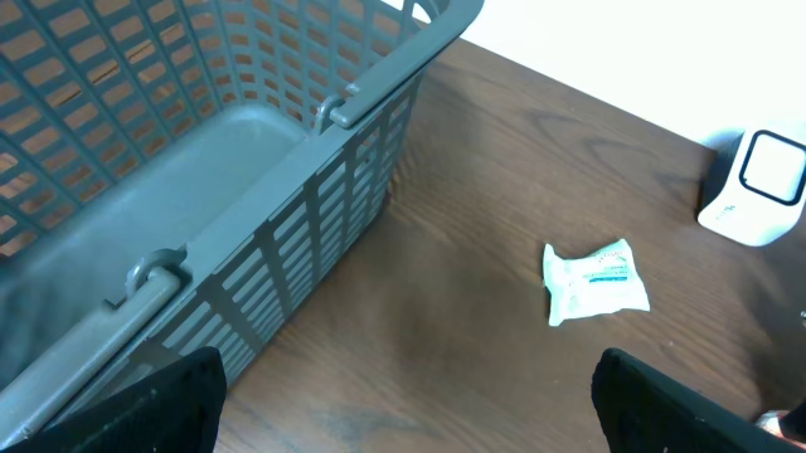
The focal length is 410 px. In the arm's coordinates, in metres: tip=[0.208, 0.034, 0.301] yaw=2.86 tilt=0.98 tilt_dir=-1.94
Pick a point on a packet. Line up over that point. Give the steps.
Packet: at (595, 283)
Going straight down, the gripper lands at: (357, 437)
Gap right in the picture ≈ 0.239 m
Gap up in the picture ≈ 0.147 m
Picture right, in the arm's axes = (cos(yaw), sin(yaw)) = (cos(2.86), sin(2.86)) = (-0.961, 0.278)
Picture up, in the arm's axes = (-sin(yaw), cos(yaw)) = (-0.278, -0.961)
Move = gap right * picture right + gap up * picture up = 0.239 * (-0.961, 0.278) + 0.147 * (-0.278, -0.961) = (-0.271, -0.075) m
Target = tip + move = (0.208, 0.034) + (-0.271, -0.075) = (-0.063, -0.041) m
Length of the move = sqrt((-0.271)^2 + (-0.075)^2) = 0.281 m
Already lined up (within 0.02 m)? 0.281 >= 0.02, so no
